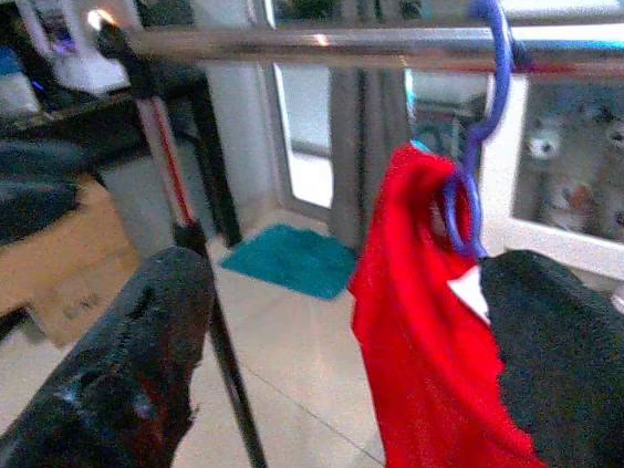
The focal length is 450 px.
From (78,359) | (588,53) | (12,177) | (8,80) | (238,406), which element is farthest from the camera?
(8,80)

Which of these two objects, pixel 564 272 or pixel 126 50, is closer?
pixel 564 272

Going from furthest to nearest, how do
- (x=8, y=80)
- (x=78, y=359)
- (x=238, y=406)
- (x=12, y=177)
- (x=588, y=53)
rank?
(x=8, y=80) → (x=238, y=406) → (x=12, y=177) → (x=588, y=53) → (x=78, y=359)

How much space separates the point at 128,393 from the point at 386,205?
15.9 cm

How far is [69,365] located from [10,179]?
0.152 m

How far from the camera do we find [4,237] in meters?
0.177

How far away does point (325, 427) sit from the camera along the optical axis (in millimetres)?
991

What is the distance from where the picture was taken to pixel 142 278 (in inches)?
3.28

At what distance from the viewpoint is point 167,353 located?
73 millimetres

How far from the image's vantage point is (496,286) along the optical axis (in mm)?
95

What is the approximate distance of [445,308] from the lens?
0.188m

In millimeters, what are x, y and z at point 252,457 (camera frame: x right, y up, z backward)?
(-80, -305, -613)

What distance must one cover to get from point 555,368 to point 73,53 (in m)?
1.367

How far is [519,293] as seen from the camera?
87 mm

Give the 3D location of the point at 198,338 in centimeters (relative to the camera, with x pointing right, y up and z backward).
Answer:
(-2.2, -2.1, -9.0)

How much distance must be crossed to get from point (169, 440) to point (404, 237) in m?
0.144

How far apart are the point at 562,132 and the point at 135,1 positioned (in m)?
1.109

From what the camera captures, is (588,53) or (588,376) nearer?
(588,376)

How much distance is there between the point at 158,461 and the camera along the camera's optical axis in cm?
6.9

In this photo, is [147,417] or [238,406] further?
[238,406]

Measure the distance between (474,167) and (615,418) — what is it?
5.09 inches

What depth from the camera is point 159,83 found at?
375 mm

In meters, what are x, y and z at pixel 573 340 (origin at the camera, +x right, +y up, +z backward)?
(0.041, -0.017, -0.070)
